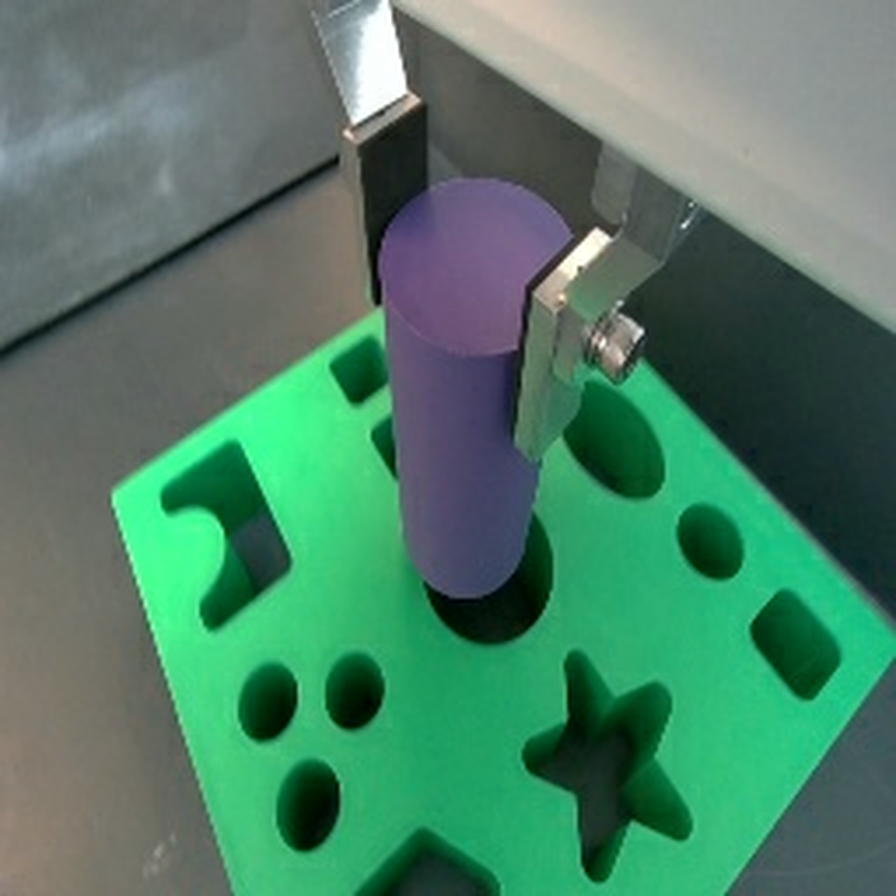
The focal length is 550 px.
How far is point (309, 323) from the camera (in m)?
0.351
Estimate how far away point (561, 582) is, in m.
0.216
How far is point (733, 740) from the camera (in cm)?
18.9
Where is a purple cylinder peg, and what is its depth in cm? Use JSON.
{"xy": [460, 260], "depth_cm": 13.5}
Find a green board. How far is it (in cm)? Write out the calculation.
Position in the image: (673, 603)
Endpoints: (145, 605), (866, 605)
Apparent size = 866 − 145 = 721 px
True size ≈ 28.2 cm
Distance = focal length × true size ÷ apparent size = 550 × 28.2 ÷ 721 = 21.5 cm
